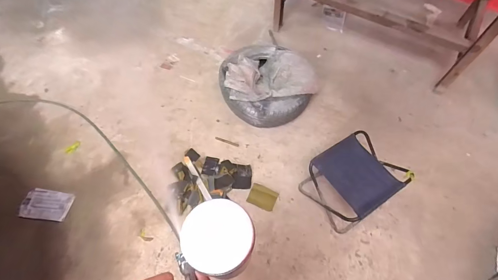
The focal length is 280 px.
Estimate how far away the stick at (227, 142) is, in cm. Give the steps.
Edge pixels: (214, 137), (239, 145)
Real span ≈ 14.6 cm
Apparent span = sqrt((239 - 214)^2 + (145 - 137)^2) = 26 px
Depth = focal length * real span / apparent span = 280 * 14.6 / 26 = 157.2 cm
